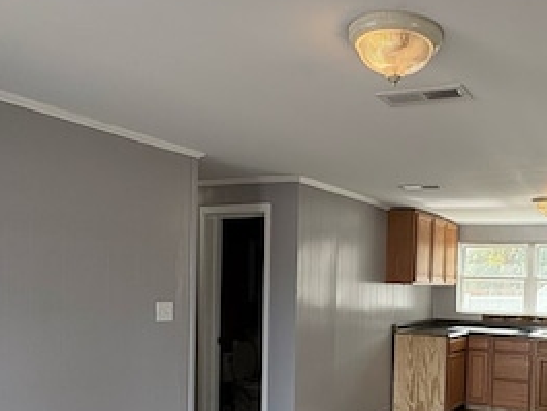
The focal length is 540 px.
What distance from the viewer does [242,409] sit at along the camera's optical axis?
5119mm

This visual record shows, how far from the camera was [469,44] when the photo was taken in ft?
5.90

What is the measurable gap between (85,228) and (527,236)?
505 cm

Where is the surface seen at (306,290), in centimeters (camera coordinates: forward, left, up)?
(443, -29, -71)

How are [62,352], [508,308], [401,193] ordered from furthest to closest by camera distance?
[508,308]
[401,193]
[62,352]

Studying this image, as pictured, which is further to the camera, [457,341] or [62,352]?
[457,341]

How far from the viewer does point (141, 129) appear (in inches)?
131

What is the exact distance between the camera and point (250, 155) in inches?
149

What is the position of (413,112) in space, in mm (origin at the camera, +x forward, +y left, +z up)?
(2532, -661, 413)

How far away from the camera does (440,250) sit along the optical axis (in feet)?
19.7

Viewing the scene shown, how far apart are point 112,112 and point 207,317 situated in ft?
7.59

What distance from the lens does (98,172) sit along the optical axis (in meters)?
3.24

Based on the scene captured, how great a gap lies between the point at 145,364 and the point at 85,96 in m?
1.51

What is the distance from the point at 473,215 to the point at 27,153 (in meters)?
4.45

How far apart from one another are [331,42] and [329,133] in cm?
114

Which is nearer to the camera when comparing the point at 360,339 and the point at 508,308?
the point at 360,339

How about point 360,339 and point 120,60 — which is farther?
point 360,339

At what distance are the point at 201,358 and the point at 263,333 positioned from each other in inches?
27.9

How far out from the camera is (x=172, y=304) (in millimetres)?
3557

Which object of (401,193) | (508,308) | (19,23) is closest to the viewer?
(19,23)

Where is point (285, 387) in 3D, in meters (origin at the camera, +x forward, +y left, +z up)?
(4.25, -0.11, -1.46)

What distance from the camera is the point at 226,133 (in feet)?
10.7

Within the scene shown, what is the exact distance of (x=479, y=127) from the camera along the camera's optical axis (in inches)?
104
